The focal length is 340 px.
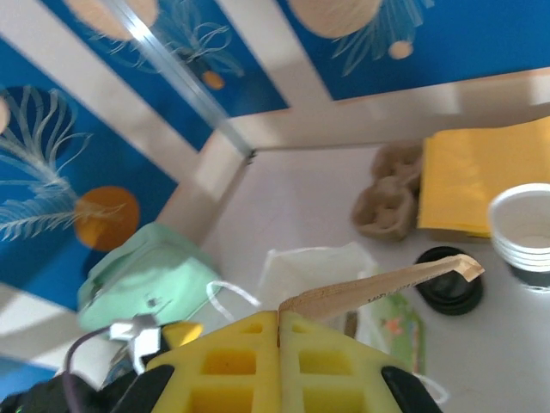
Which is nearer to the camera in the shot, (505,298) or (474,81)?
(505,298)

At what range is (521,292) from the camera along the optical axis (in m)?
0.476

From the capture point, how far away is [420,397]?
0.055 m

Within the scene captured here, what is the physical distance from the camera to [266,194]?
0.932m

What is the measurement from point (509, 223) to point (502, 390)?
214 mm

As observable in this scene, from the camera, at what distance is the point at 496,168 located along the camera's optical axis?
54.3cm

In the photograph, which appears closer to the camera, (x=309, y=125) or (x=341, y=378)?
(x=341, y=378)

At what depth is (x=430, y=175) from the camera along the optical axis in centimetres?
59.4

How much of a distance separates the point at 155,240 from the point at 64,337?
0.351 meters

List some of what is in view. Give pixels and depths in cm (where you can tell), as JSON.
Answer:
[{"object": "loose black lid", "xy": [447, 288], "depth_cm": 49.1}, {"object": "thin wooden stirrer", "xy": [378, 288]}]

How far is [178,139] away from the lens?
3.138 ft

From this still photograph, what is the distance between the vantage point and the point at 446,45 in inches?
21.75

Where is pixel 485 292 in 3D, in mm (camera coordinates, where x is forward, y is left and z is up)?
(500, -318, -129)

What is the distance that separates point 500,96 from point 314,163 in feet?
1.422

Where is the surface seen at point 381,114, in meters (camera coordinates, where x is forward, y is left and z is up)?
(0.745, -0.240, 0.204)

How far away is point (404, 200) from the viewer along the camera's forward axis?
0.591 meters

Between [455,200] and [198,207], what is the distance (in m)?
0.710

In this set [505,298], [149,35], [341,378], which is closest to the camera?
[341,378]
